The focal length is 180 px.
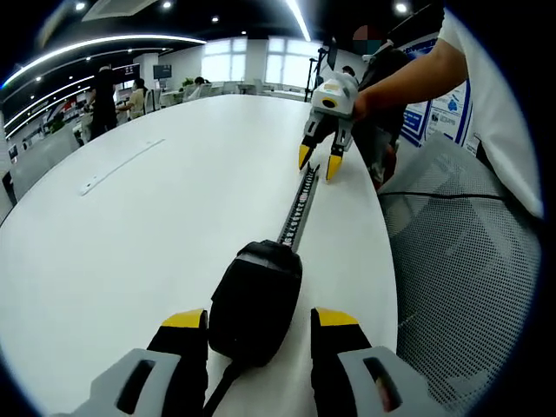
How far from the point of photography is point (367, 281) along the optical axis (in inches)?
7.32

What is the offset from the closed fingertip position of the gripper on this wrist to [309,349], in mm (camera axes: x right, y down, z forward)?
(33, 56, 16)

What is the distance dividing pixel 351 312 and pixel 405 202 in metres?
0.24

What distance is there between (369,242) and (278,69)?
5.66m

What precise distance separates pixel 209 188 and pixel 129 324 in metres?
0.23

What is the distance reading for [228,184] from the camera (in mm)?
298

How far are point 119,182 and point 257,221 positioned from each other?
0.31 m

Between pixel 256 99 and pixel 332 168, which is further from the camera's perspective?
pixel 256 99

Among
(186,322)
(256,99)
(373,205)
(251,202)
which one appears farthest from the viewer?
(256,99)

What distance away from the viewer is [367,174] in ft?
1.32

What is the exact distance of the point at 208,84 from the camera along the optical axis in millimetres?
2752

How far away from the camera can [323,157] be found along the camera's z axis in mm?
430

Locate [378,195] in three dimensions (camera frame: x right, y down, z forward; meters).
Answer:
(0.241, -0.056, 0.350)

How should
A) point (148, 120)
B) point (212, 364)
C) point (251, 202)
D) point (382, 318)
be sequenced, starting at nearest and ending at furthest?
point (212, 364), point (382, 318), point (251, 202), point (148, 120)

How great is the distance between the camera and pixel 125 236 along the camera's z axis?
194 millimetres

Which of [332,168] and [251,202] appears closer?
[251,202]

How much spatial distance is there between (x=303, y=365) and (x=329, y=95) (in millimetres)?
365

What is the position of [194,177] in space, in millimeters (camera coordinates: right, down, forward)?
(-133, -77, 305)

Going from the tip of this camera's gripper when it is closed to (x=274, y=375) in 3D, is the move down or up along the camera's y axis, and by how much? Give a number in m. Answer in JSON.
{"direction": "down", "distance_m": 0.070}

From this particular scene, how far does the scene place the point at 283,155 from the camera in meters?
0.41

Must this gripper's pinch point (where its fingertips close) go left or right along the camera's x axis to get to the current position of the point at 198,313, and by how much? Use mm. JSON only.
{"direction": "left", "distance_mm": 45}

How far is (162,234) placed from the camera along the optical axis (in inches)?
8.18

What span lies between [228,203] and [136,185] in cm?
19.4

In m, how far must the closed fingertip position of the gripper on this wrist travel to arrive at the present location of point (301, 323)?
0.06

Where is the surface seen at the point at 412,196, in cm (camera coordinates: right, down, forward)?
(26.4, -4.4, 26.1)

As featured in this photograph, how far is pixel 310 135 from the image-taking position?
316mm

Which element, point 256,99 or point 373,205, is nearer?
point 373,205
